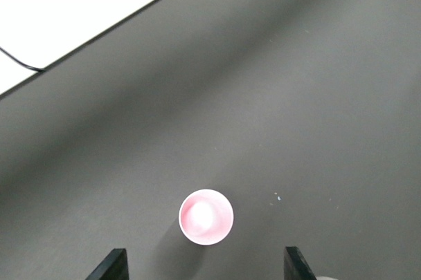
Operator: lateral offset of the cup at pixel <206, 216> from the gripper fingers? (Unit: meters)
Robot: left 0.017 m
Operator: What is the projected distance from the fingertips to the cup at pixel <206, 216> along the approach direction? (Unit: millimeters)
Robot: 236 mm
